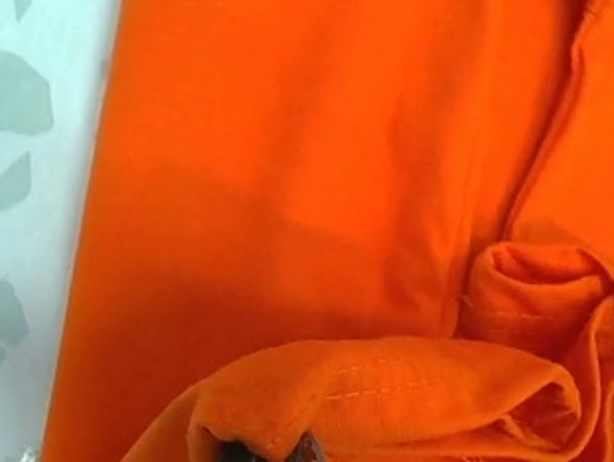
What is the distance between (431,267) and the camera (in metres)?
0.206

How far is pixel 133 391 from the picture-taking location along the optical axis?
18.8 cm

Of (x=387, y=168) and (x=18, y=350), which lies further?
(x=387, y=168)

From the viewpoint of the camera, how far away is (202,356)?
0.192m

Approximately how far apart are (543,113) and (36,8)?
5.34 inches

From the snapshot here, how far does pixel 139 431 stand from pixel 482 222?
0.356 ft

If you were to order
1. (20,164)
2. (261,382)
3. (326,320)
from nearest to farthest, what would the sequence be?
(261,382) < (20,164) < (326,320)

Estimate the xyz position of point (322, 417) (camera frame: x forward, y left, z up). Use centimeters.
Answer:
(14.0, -0.3, -3.5)

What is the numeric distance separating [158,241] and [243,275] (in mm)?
23

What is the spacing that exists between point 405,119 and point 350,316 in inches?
2.11

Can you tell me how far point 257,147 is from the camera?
195 millimetres

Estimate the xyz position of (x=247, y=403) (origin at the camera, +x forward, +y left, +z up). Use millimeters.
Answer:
(137, 11, -31)

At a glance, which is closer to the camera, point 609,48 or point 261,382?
point 261,382

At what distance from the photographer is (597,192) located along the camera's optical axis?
0.229 m

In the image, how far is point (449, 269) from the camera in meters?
0.208

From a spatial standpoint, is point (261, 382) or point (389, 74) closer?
point (261, 382)

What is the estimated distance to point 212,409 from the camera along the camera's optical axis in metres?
0.138

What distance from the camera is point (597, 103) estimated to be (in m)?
0.224

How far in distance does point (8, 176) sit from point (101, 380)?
52mm

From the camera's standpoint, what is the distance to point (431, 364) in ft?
0.507

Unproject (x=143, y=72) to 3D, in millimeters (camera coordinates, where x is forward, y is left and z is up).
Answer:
(186, 38, 37)

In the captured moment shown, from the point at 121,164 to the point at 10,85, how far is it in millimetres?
30

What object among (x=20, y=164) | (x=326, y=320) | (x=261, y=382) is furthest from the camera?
(x=326, y=320)
